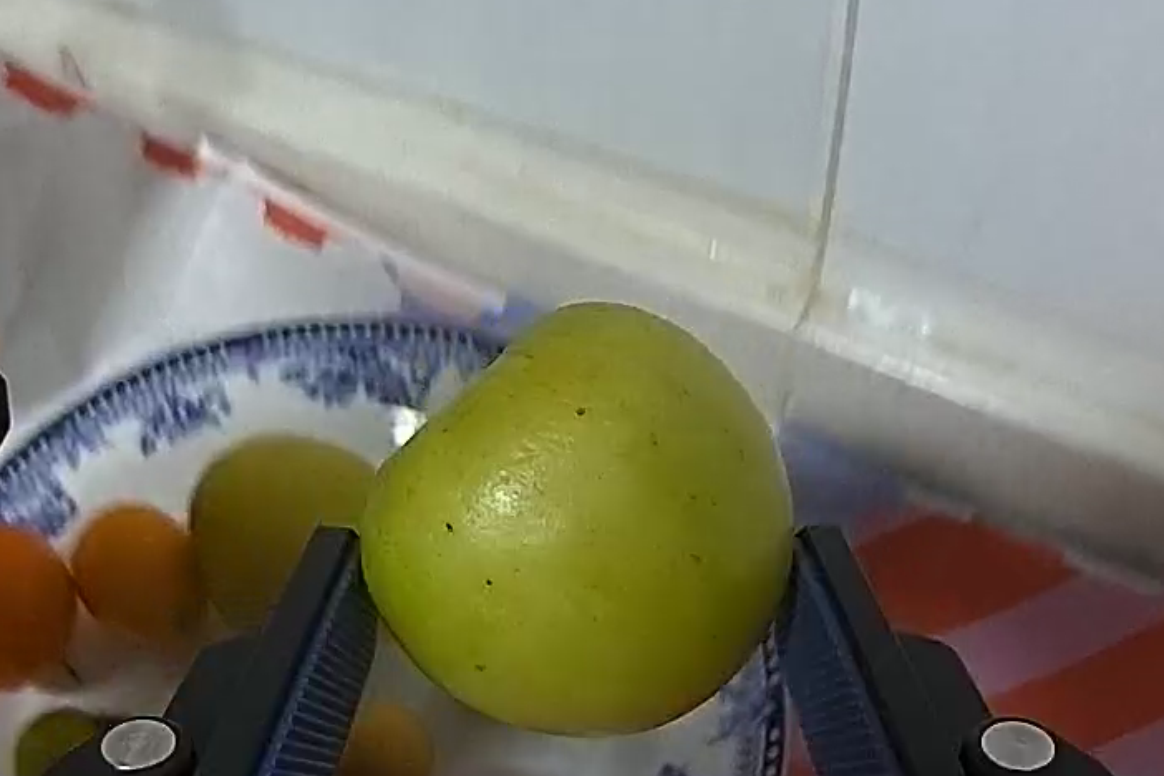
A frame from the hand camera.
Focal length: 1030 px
A grasp on the big yellow-green fruit seen at (574, 551) requires a jaw opening of about 5 cm.
The big yellow-green fruit seen at (574, 551) appears at a camera distance of 10 cm.
